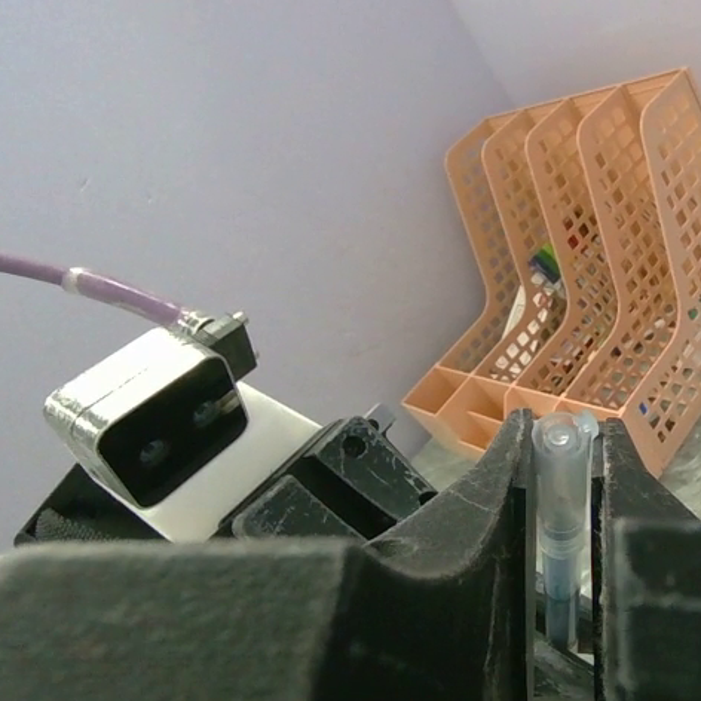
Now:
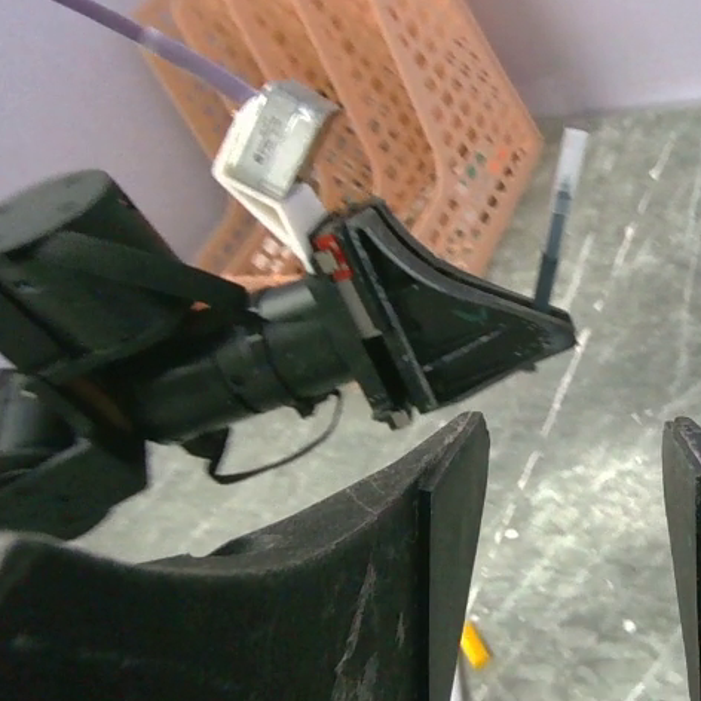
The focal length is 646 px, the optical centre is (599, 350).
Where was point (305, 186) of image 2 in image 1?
moved
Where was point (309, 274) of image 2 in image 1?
moved
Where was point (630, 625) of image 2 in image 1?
out of view
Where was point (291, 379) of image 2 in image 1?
moved
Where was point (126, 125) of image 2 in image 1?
[424, 233]
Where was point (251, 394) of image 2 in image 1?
moved
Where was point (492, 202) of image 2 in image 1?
out of view
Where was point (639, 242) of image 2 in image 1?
out of view
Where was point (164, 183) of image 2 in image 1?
[440, 281]
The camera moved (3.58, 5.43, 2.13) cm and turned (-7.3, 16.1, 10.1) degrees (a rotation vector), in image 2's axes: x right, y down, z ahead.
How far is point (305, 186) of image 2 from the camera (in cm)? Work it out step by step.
Same point in image 1: it moved, so can't triangulate
Depth ≈ 26.3 cm
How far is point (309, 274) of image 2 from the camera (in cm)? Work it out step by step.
Same point in image 1: it moved, so can't triangulate
Depth ≈ 27.4 cm
